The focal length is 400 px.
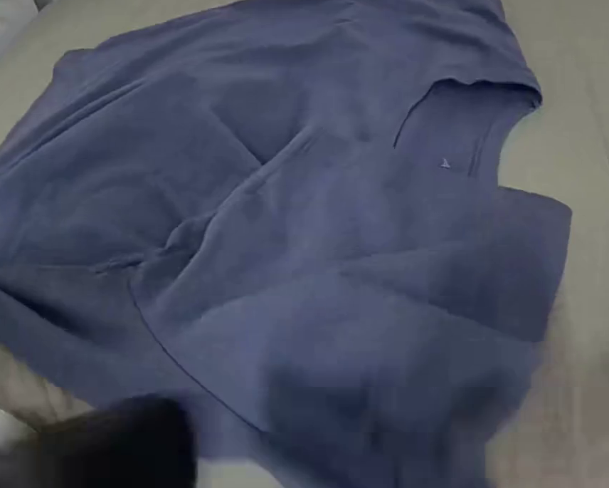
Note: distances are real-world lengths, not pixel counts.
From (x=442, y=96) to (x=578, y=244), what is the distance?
14.9cm

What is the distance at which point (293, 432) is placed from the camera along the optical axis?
167mm

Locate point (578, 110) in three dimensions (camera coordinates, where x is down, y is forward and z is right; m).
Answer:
(-0.096, 0.230, 0.192)

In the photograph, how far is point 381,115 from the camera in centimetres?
26.6

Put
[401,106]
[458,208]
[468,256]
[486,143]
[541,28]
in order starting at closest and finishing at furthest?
[468,256] → [458,208] → [486,143] → [401,106] → [541,28]

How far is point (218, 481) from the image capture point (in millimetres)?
173

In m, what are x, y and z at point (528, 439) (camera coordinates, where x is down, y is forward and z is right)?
(0.084, 0.137, 0.086)

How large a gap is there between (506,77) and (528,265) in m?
0.163

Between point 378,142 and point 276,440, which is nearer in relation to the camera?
point 276,440

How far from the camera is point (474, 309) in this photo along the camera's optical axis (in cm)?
17.4

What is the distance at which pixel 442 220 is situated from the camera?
0.205 metres

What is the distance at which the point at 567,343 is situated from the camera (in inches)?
6.00

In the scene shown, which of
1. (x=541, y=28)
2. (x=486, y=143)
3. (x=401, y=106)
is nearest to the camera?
(x=486, y=143)

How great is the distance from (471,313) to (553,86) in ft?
0.680

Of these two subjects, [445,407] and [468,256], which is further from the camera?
[468,256]

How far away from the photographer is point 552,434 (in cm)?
13.4

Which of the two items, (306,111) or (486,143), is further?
(306,111)

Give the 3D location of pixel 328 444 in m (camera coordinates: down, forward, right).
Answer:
(0.085, 0.163, 0.006)

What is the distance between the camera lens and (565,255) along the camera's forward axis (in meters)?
0.176

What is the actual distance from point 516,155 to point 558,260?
0.269ft

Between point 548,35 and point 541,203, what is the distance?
223 mm

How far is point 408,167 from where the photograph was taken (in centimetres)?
23.3

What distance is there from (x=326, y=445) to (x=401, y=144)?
18.1cm
